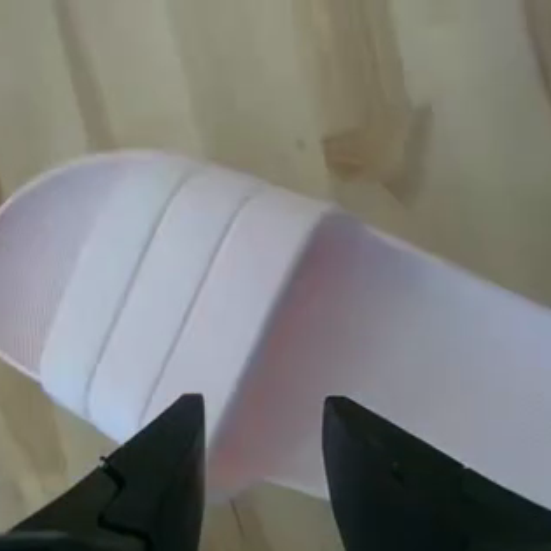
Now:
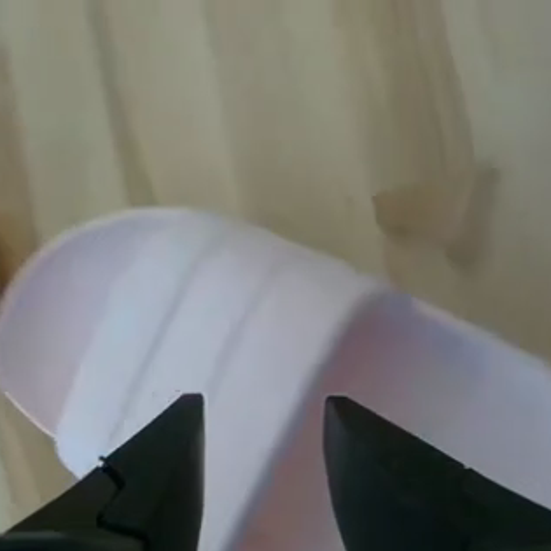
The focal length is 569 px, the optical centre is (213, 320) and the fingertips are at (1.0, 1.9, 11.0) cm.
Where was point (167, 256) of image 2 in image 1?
[137, 195]
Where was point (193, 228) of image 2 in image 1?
[164, 163]
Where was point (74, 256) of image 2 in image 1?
[45, 199]
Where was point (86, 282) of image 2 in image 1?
[57, 223]
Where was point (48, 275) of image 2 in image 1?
[19, 219]
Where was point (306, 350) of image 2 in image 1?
[273, 273]
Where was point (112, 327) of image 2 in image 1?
[91, 259]
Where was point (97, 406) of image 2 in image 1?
[77, 344]
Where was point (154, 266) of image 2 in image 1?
[126, 205]
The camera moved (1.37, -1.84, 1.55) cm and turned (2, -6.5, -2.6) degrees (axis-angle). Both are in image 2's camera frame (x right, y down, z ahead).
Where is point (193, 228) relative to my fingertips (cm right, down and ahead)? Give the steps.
In image 1: (164, 163)
Lens distortion: small
Corrected for the turn = (164, 163) rotated by (-2, 6.5, 2.6) degrees = (235, 184)
Disparity in y = 184 - 228 = -44 px
Pixels from centre = 184 - 320 = -136 px
Depth = (focal length * move down - pixels from centre * move ahead) / disparity = (569 * (-1.84) - (-136) * 1.55) / (-44) = (-1046.96 - (-210.8)) / (-44) = -836.16 / (-44) = 19.0 cm
Right of the camera = (x - centre x) * depth / focal length = (193 - 213) * 19.0 / 569 = -0.7 cm
Down from the camera = (y - centre y) * depth / focal length = (228 - 320) * 19.0 / 569 = -3.1 cm
Offset = (right, down, depth) - fingertips = (-0.7, -3.1, 19.0) - (1.0, 1.9, 11.0) = (-1.7, -5.0, 8.0) cm
Between the fingers? no
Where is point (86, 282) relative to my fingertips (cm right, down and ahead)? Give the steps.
In image 1: (57, 223)
Lens distortion: small
Corrected for the turn = (57, 223) rotated by (-2, 6.5, 2.6) degrees = (129, 240)
Disparity in x = 129 - 86 = 43 px
Pixels from centre = 129 - 213 = -84 px
Depth = (focal length * move right - pixels from centre * move ahead) / disparity = (569 * 1.37 - (-84) * 1.55) / 43 = (779.53 - (-130.2)) / 43 = 909.73 / 43 = 21.2 cm
Right of the camera = (x - centre x) * depth / focal length = (86 - 213) * 21.2 / 569 = -4.7 cm
Down from the camera = (y - centre y) * depth / focal length = (282 - 320) * 21.2 / 569 = -1.4 cm
Offset = (right, down, depth) - fingertips = (-4.7, -1.4, 21.2) - (1.0, 1.9, 11.0) = (-5.7, -3.3, 10.2) cm
Between the fingers? no
